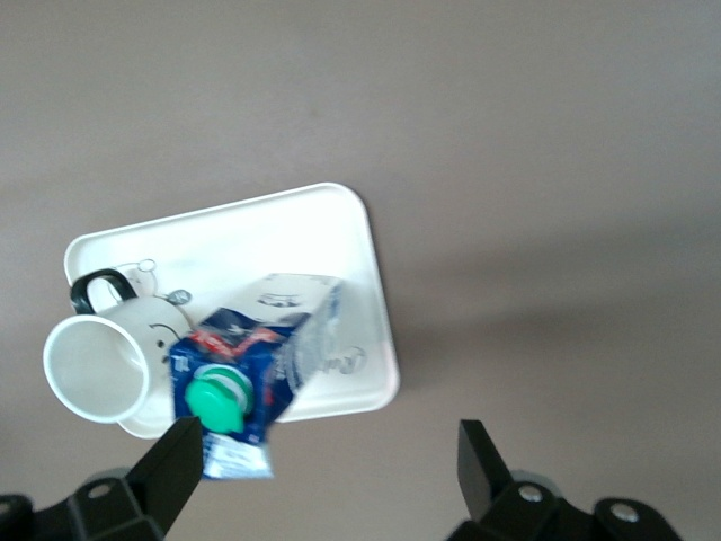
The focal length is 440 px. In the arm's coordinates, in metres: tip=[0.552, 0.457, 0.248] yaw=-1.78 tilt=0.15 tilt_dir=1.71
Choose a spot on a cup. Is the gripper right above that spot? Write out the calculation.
Cup: pixel (106, 366)
Going straight down, the gripper lands at: (386, 292)
Offset right in the image ≈ -0.267 m
Offset up in the image ≈ -0.071 m
Image right, in the arm's axes = (cos(yaw), sin(yaw)) = (cos(-1.78), sin(-1.78)) = (-0.208, -0.978)
Image up, in the arm's axes = (-sin(yaw), cos(yaw)) = (0.978, -0.208)
Move = offset right * image right + offset up * image up = -0.267 * (-0.208, -0.978) + (-0.071) * (0.978, -0.208) = (-0.014, 0.276) m
Target = tip + move = (0.552, 0.457) + (-0.014, 0.276) = (0.538, 0.733) m
Distance to move = sqrt((-0.014)^2 + 0.276^2) = 0.276 m
Lined up (within 0.02 m)? 0.276 >= 0.02, so no
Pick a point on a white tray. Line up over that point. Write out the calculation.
White tray: pixel (311, 230)
Going straight down, the gripper lands at: (386, 292)
Offset right in the image ≈ -0.068 m
Offset up in the image ≈ 0.058 m
Image right, in the arm's axes = (cos(yaw), sin(yaw)) = (cos(-1.78), sin(-1.78)) = (-0.208, -0.978)
Image up, in the arm's axes = (-sin(yaw), cos(yaw)) = (0.978, -0.208)
Move = offset right * image right + offset up * image up = -0.068 * (-0.208, -0.978) + 0.058 * (0.978, -0.208) = (0.071, 0.054) m
Target = tip + move = (0.552, 0.457) + (0.071, 0.054) = (0.623, 0.511) m
Distance to move = sqrt(0.071^2 + 0.054^2) = 0.089 m
Lined up already (within 0.02 m)? 0.089 >= 0.02, so no
